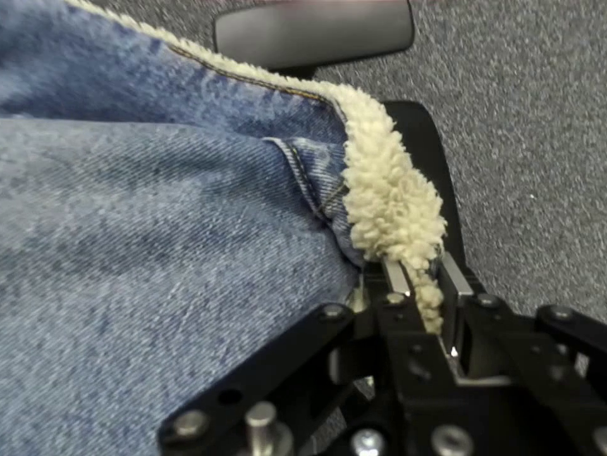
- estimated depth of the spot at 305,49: 0.53 m
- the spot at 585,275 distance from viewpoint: 1.25 m
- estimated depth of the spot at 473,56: 1.23 m
